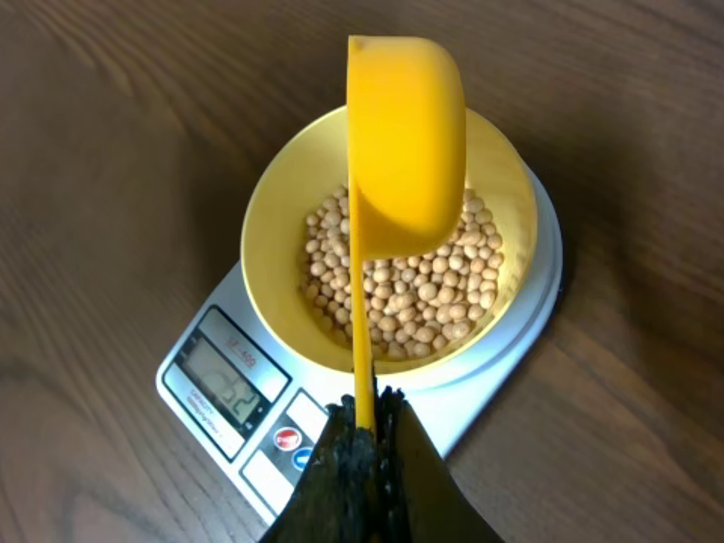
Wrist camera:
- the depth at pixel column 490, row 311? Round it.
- approx. 8 inches
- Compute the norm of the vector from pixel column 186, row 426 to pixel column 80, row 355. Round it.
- approx. 4 inches
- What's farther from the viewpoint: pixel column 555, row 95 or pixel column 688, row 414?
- pixel column 555, row 95
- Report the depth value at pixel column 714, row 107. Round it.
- approx. 10 inches
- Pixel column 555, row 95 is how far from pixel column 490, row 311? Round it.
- approx. 6 inches
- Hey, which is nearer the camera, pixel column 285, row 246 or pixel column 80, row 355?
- pixel column 285, row 246
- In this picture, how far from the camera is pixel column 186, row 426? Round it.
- approx. 10 inches
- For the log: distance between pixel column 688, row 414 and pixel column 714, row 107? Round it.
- approx. 6 inches
